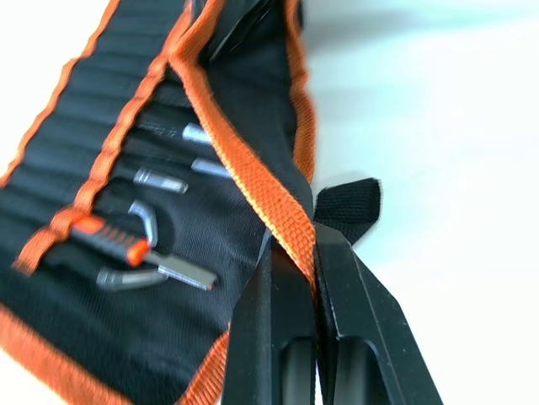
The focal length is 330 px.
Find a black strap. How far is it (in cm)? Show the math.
Pixel: (345, 207)
Edge pixels: (327, 188), (377, 220)
Span in the image = sqrt((377 - 327)**2 + (220 - 188)**2) = 59 px
Real span ~ 2.3 cm
Depth = focal length * real span / span in the image = 330 * 2.3 / 59 = 12.9 cm
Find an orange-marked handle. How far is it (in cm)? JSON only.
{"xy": [105, 238], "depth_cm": 13.9}
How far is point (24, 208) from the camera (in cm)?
15.5
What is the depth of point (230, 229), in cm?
13.0
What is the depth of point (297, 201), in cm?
7.8
